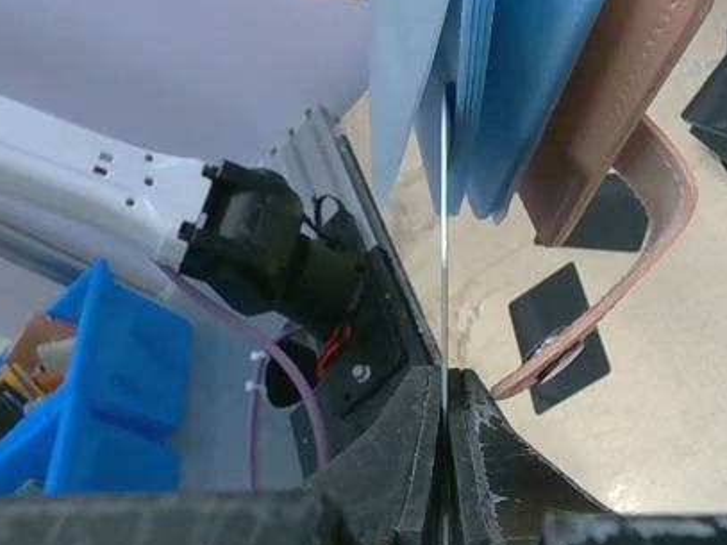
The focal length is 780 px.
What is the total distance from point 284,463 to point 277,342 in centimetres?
11.1

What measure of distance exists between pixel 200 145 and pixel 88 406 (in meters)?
0.308

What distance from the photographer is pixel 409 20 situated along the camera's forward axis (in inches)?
4.77

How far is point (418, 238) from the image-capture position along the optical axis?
60.7cm

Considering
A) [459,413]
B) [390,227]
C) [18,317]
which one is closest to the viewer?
[459,413]

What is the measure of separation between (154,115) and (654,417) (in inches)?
23.83

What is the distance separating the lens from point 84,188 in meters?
0.508

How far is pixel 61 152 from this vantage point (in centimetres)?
51.0

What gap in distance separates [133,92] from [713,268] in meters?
0.600

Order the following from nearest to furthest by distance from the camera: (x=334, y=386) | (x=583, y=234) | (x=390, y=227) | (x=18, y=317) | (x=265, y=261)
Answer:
(x=583, y=234) < (x=265, y=261) < (x=334, y=386) < (x=390, y=227) < (x=18, y=317)

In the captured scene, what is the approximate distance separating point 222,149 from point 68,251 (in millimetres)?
190

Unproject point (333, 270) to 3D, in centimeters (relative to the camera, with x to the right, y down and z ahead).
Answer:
(-2.1, -0.2, 59.4)

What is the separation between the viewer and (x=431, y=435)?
0.103 meters

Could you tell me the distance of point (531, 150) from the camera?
129 millimetres

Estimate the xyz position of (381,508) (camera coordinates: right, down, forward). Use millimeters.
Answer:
(2, 23, 78)

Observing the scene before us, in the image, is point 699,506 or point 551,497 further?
point 699,506

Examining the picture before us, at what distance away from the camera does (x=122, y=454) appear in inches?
26.27

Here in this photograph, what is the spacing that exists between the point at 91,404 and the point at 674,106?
1.672 feet

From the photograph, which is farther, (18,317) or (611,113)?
(18,317)

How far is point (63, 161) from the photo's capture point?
0.508 meters

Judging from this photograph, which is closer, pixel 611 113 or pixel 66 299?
pixel 611 113

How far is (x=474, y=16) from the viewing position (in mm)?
108

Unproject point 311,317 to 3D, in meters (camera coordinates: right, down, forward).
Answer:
(-0.037, 0.033, 0.599)
